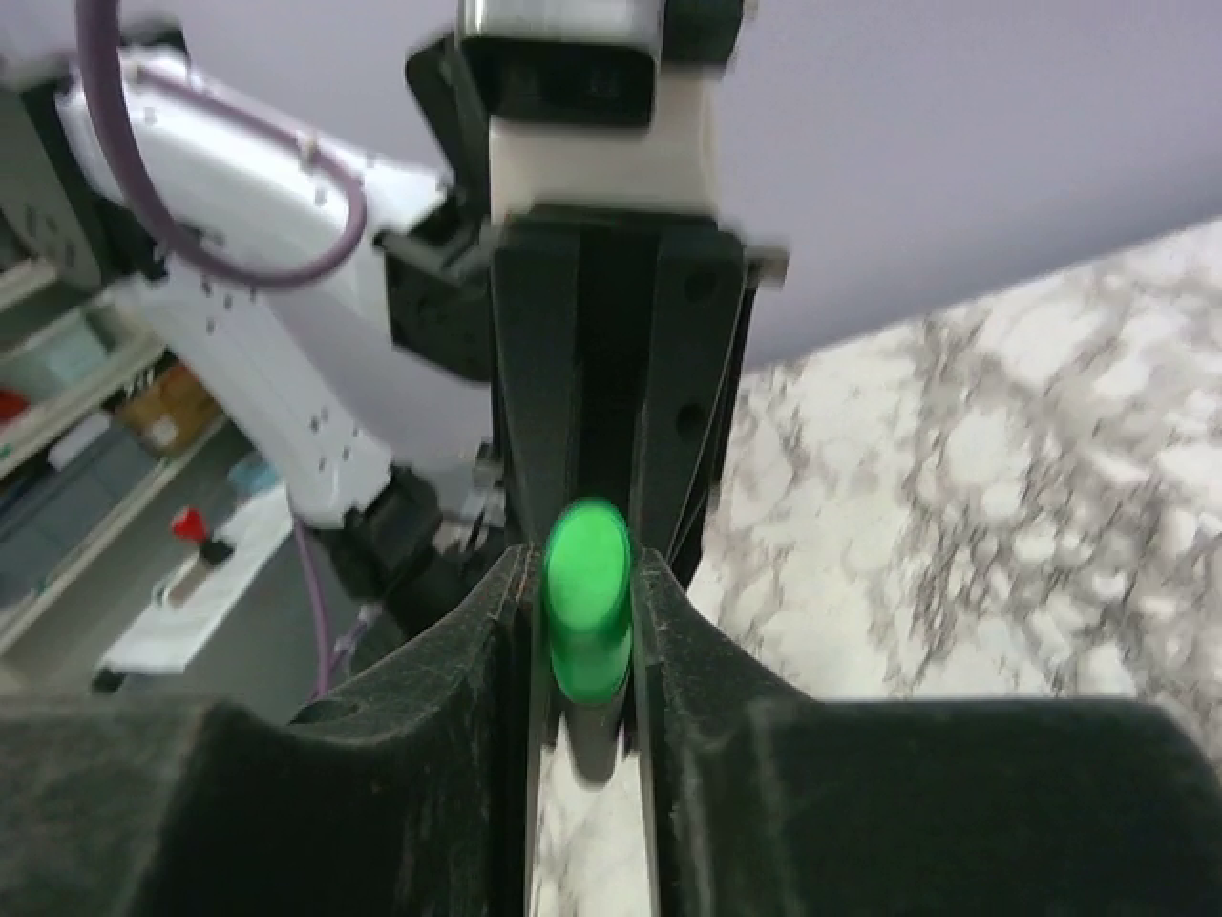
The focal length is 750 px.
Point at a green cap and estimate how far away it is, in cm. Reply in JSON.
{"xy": [587, 562], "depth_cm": 13.4}
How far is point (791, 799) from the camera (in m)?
0.033
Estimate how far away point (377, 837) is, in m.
0.056
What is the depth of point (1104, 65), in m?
0.566
